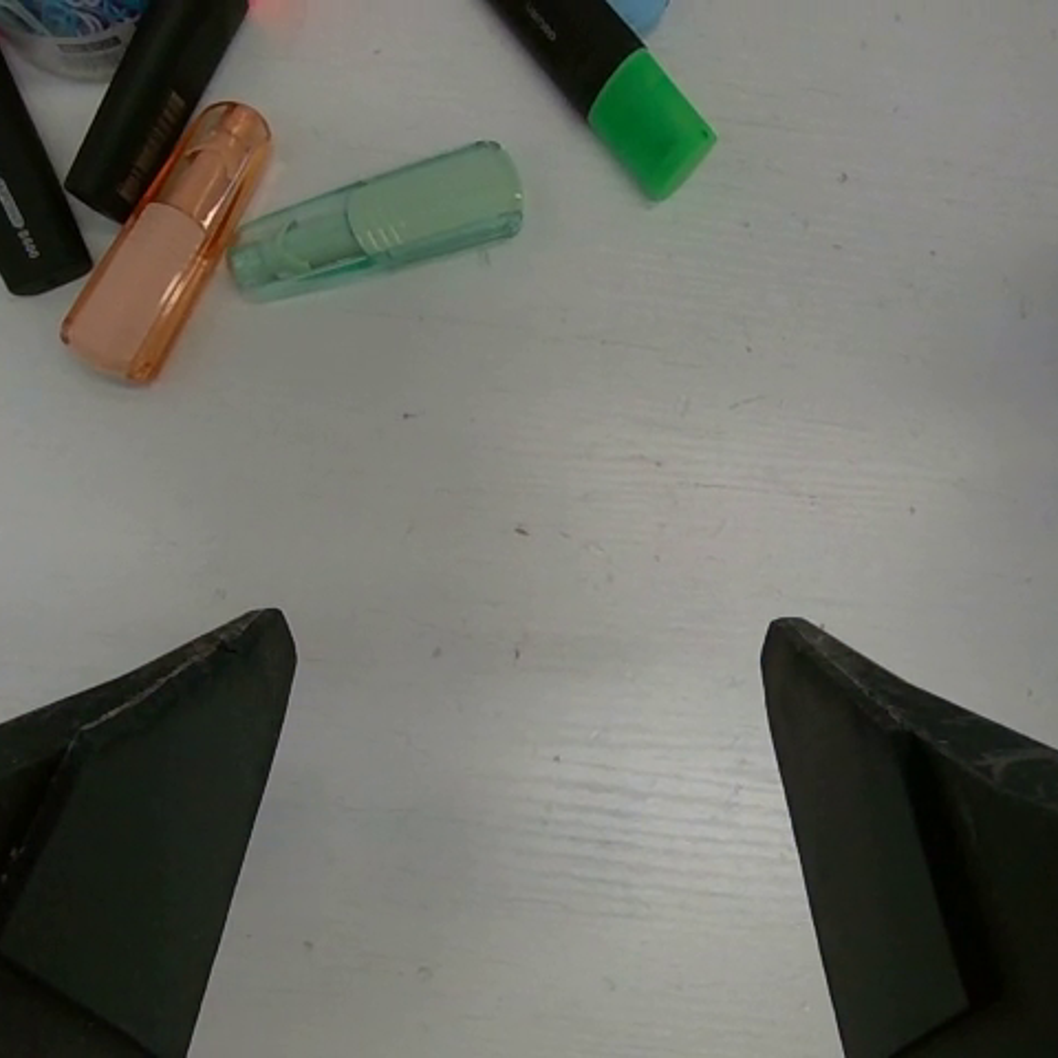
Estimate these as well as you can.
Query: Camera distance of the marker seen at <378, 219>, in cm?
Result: ~24.1 centimetres
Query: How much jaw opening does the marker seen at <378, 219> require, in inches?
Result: ~1.0 inches
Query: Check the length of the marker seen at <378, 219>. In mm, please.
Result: ~84 millimetres
